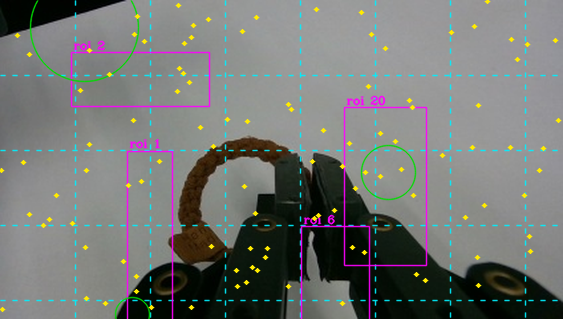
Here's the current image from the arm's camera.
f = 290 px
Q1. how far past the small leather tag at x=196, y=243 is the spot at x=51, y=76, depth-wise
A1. Just about 126 millimetres.

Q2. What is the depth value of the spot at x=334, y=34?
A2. 221 millimetres.

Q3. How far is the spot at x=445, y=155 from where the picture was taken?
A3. Roughly 161 millimetres from the viewpoint.

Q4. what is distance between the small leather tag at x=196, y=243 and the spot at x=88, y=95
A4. Just about 172 millimetres.

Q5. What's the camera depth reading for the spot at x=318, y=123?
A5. Its depth is about 176 millimetres.

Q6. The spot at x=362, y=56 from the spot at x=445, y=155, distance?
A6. It's about 91 millimetres.

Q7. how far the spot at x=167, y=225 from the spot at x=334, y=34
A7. 179 millimetres

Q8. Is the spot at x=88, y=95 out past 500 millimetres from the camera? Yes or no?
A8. No.

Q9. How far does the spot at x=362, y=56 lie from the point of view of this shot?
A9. Estimated at 206 millimetres.

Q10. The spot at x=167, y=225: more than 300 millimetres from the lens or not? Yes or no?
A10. No.

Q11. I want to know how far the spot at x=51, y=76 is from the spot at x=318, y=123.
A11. About 195 millimetres, straight-line.

